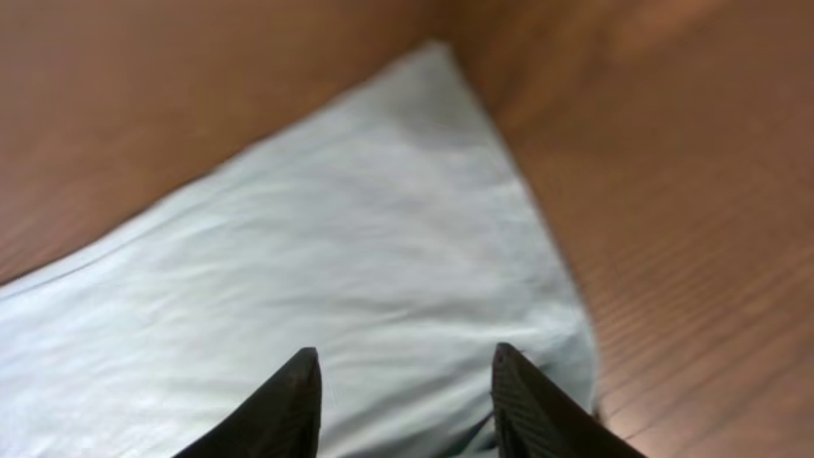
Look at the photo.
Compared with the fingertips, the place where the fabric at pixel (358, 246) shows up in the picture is higher.
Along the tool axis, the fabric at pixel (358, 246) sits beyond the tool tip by 4 in.
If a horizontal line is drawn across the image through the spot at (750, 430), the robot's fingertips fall above it.
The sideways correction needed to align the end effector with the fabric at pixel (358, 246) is 1 in to the left.
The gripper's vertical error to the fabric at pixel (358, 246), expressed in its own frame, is 1 in down.
